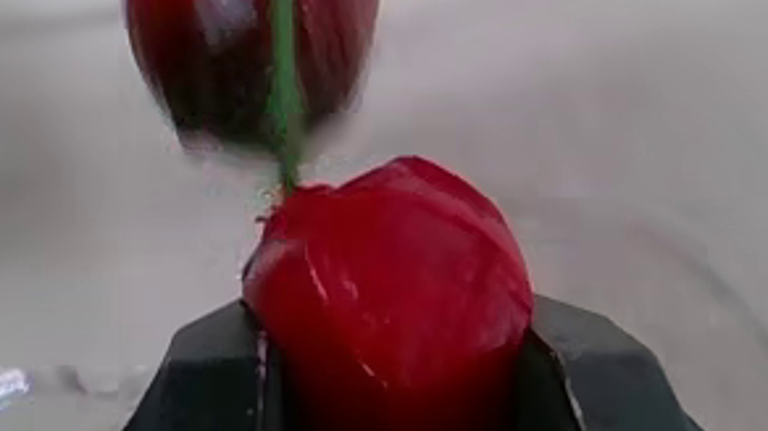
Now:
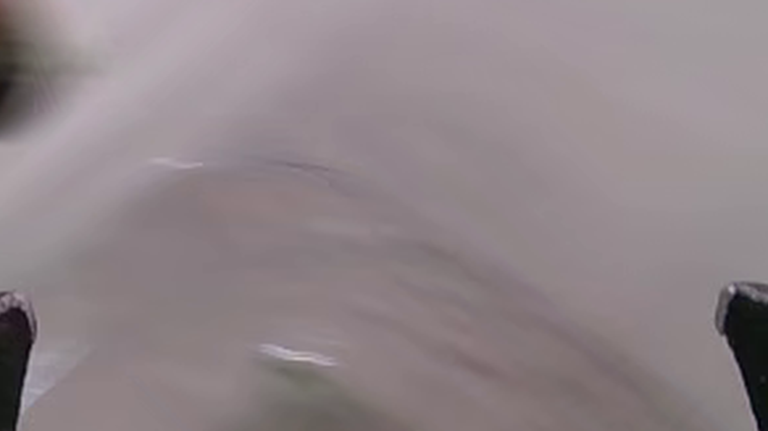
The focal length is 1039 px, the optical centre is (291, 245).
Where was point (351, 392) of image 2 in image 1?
out of view
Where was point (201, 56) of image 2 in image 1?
out of view
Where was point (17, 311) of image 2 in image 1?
on the gripper
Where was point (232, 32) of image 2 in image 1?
out of view
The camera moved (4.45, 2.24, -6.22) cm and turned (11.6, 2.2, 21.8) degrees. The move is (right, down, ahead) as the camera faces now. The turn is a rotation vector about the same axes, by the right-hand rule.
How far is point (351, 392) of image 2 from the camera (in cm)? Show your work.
In image 1: out of view, so can't triangulate
Estimated depth: about 27.1 cm
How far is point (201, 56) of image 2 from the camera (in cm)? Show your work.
In image 1: out of view, so can't triangulate
Estimated depth: about 36.0 cm
